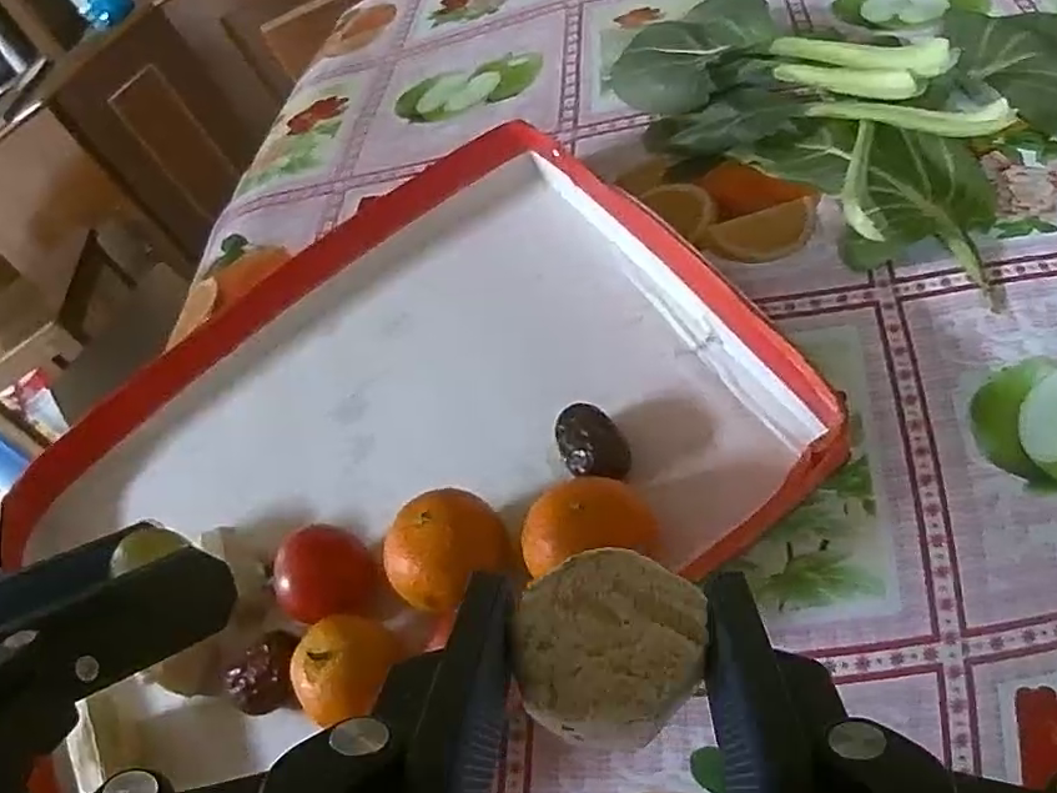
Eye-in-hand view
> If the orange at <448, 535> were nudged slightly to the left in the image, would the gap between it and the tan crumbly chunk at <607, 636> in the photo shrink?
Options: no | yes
no
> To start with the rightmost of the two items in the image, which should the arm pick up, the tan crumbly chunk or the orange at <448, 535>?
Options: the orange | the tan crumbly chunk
the tan crumbly chunk
